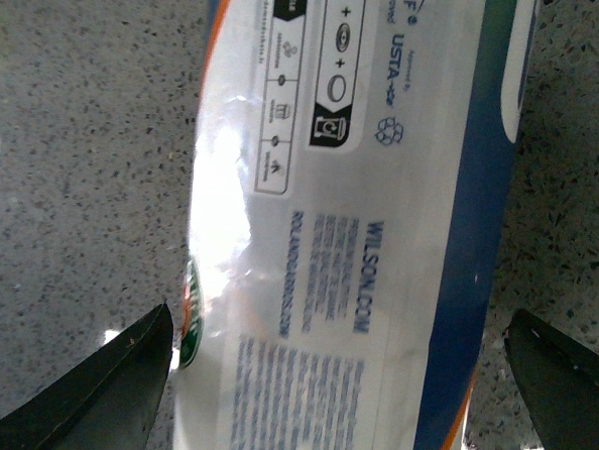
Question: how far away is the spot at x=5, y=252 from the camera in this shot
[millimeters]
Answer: Looks like 196 mm.

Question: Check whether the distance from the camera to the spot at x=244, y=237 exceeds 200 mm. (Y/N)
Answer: N

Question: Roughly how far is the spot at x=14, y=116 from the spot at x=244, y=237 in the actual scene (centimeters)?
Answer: Close to 17.4 cm.

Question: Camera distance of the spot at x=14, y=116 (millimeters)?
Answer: Depth: 187 mm.

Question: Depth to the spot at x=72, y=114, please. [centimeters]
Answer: Looks like 17.3 cm.

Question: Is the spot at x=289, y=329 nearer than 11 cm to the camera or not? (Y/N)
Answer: Y

